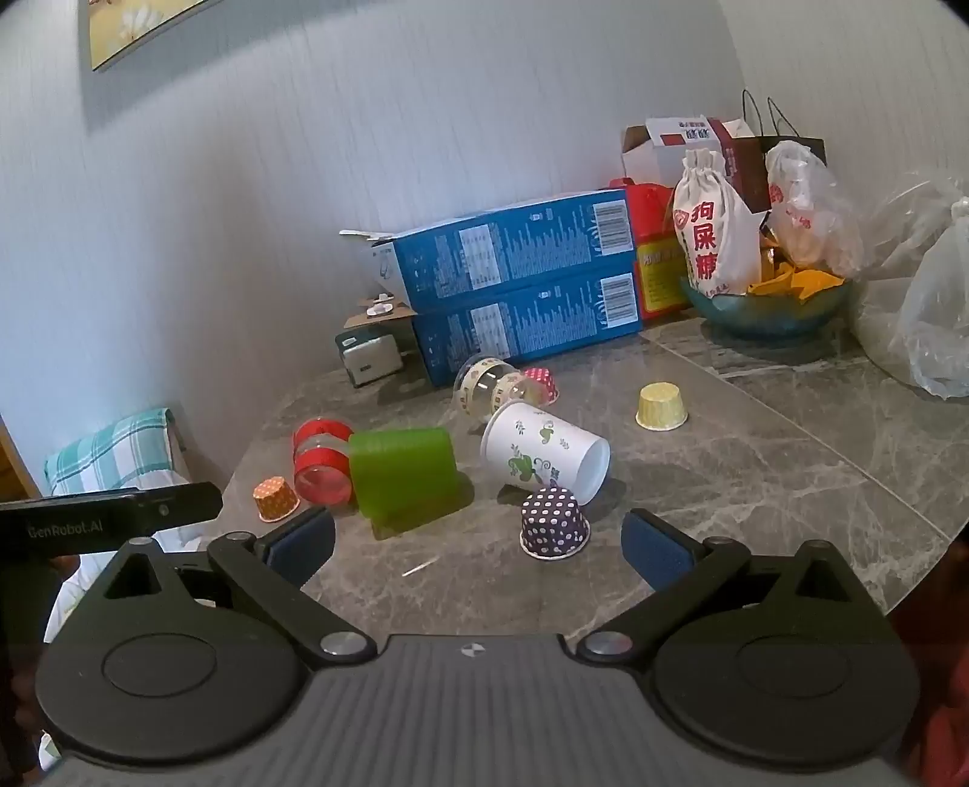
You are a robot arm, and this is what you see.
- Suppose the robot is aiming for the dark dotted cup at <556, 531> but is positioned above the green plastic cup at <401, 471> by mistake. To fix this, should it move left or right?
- right
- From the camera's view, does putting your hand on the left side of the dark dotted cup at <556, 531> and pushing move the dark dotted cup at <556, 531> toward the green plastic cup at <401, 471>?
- no
